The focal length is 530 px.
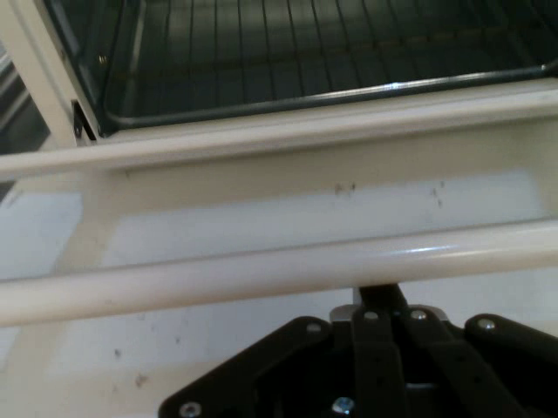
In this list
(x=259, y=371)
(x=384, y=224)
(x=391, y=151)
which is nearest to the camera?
(x=259, y=371)

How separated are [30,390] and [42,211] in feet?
0.528

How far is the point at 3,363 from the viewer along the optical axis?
0.360 meters

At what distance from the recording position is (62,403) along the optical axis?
0.338 m

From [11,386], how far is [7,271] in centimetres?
9.8

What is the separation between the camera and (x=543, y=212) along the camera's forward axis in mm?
390

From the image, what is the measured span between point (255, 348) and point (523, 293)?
0.945ft

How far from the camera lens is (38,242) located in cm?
42.7

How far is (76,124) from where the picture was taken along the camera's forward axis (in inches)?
15.22

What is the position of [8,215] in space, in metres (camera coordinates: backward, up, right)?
(-0.450, -0.006, -0.229)

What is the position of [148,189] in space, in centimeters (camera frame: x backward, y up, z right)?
(-45.3, 1.6, -11.2)

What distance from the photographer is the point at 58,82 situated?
1.197ft

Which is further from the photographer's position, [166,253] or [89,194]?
[89,194]

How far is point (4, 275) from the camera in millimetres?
408

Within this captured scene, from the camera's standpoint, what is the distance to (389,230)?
15.56 inches

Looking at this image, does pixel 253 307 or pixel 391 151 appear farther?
pixel 391 151

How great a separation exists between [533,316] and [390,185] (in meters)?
0.142
